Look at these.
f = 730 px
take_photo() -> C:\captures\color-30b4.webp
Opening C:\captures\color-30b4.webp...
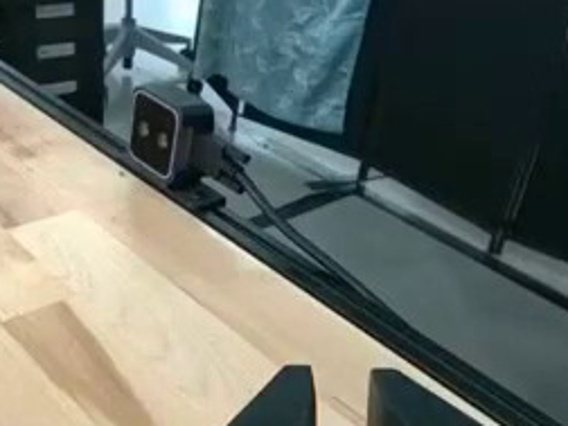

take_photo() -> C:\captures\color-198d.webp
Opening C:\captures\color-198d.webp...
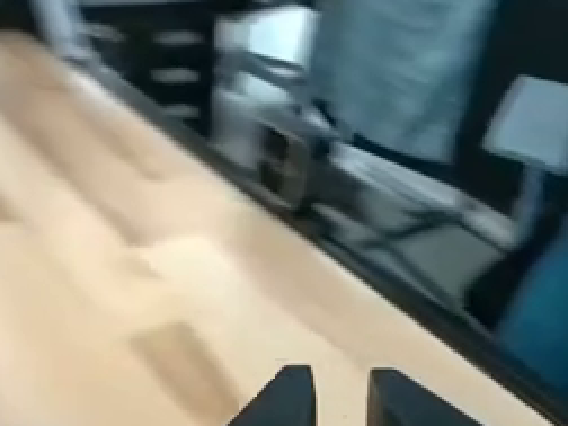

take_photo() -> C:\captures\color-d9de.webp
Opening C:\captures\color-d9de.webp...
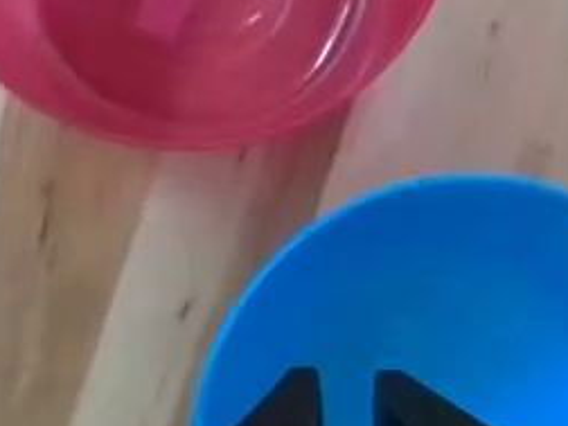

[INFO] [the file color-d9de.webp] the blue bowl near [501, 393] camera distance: 0.2 m
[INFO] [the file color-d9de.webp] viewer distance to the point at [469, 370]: 0.2 m
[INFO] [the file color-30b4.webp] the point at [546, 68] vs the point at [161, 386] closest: the point at [161, 386]
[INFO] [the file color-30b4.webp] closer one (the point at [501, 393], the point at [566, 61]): the point at [501, 393]
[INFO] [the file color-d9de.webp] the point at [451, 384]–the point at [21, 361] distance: 0.1 m
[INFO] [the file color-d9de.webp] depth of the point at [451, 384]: 0.2 m
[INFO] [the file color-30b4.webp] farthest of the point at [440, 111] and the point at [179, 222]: the point at [440, 111]
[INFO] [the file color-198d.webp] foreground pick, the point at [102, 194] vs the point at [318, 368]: the point at [318, 368]
